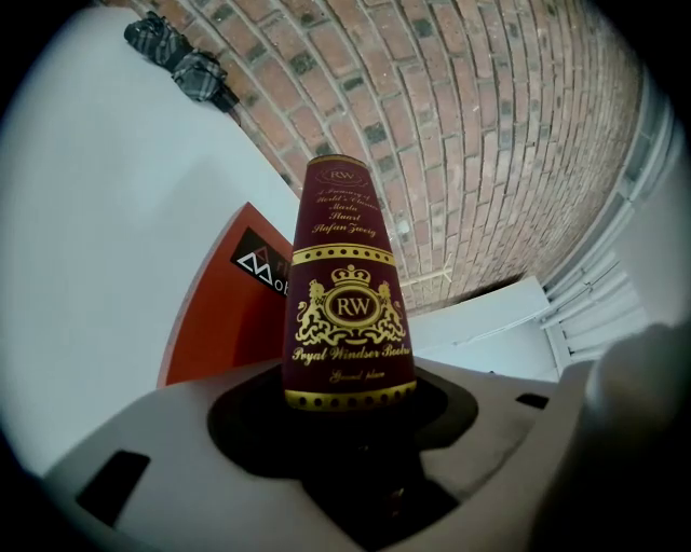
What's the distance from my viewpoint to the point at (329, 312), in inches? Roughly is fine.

3 in

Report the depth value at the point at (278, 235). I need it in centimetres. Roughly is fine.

20 cm

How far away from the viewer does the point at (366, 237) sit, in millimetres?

105 mm

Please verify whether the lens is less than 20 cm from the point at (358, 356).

yes

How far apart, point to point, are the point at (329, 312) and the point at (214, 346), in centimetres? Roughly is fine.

9 cm

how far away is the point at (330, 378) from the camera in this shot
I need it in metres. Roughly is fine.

0.08 m

